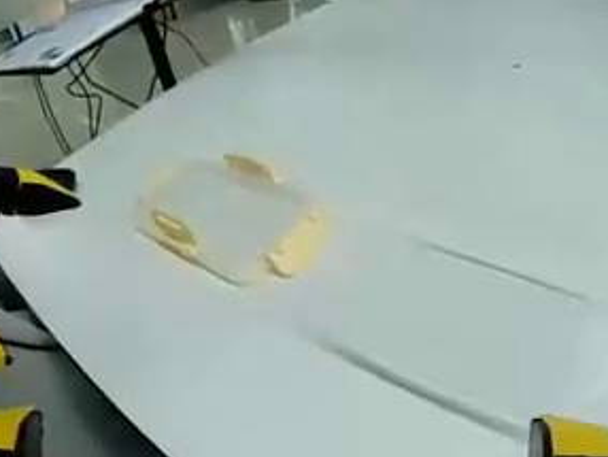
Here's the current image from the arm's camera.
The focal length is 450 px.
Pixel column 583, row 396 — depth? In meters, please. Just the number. 0.210
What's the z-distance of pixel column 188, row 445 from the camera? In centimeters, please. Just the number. 24.0
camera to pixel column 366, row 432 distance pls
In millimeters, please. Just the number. 230
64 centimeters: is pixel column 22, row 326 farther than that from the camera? no
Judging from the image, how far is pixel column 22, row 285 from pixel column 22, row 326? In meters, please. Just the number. 0.072
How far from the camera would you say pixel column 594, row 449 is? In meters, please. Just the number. 0.079
